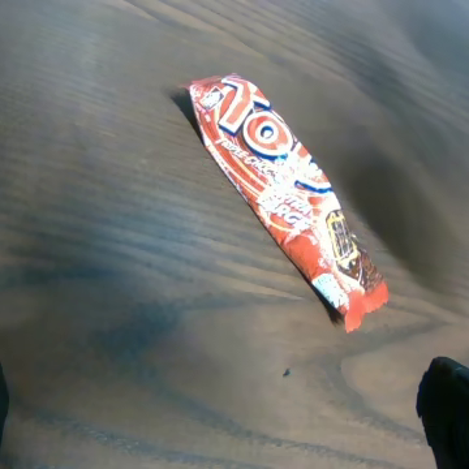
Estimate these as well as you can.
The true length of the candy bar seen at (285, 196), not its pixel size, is 16.2 cm.
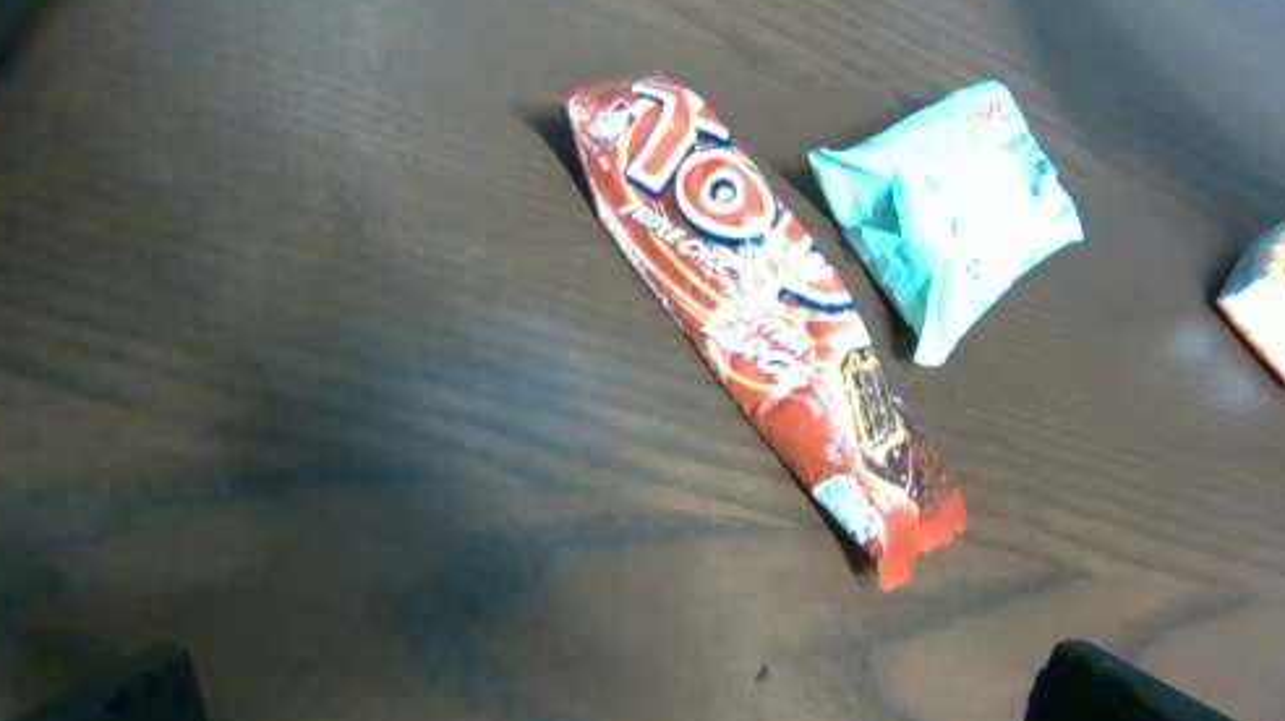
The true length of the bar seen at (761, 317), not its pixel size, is 16.2 cm.
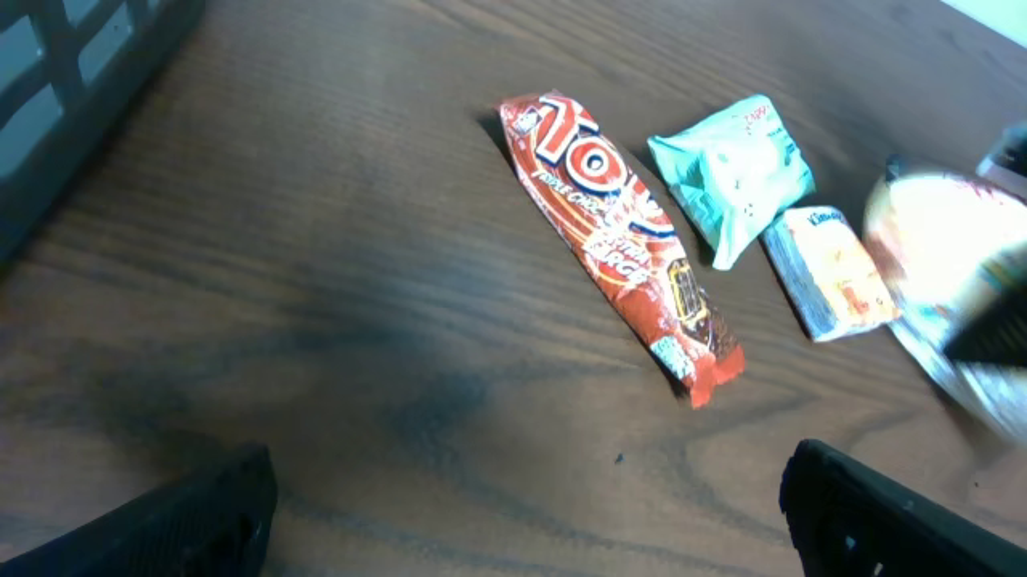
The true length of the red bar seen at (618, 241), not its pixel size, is 16.3 cm.
